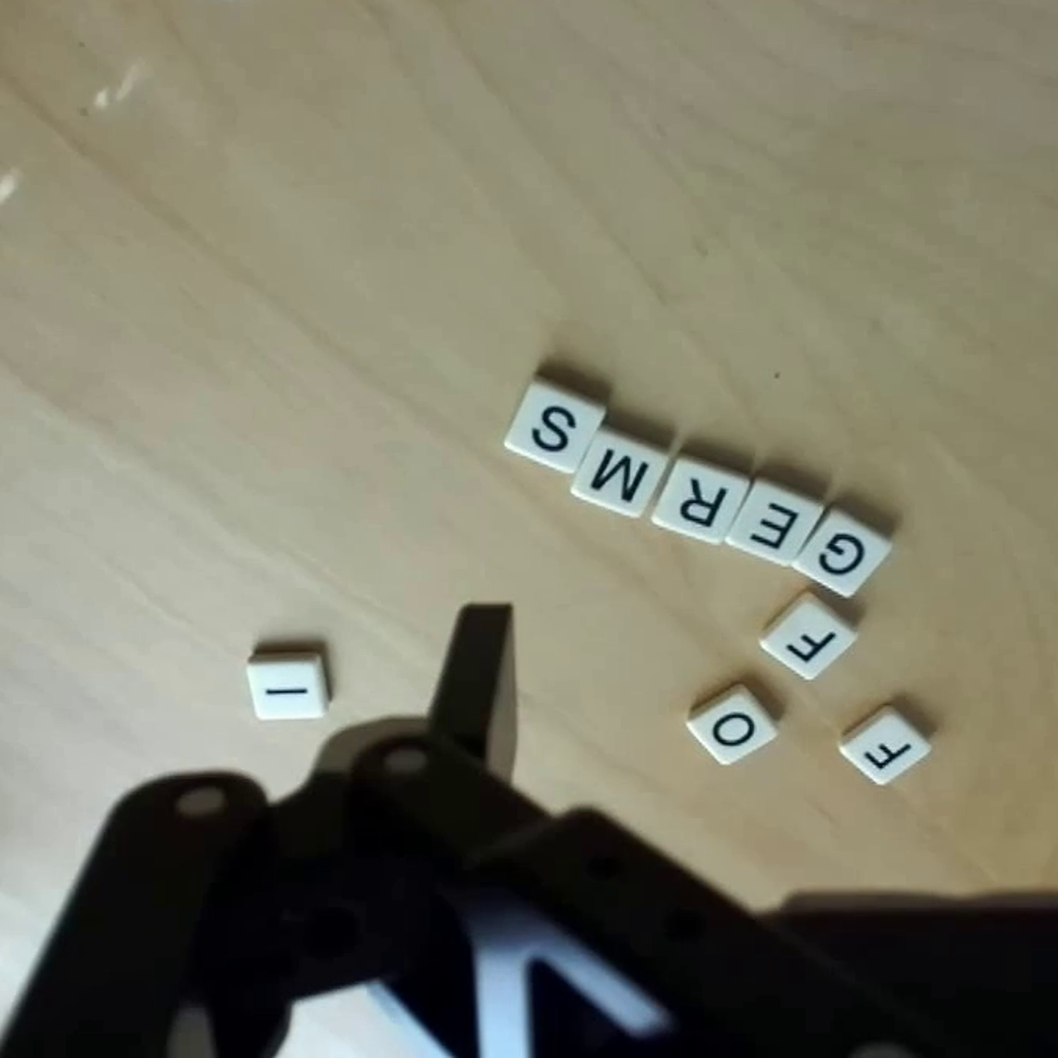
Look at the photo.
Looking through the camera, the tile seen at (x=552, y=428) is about 11 inches away.
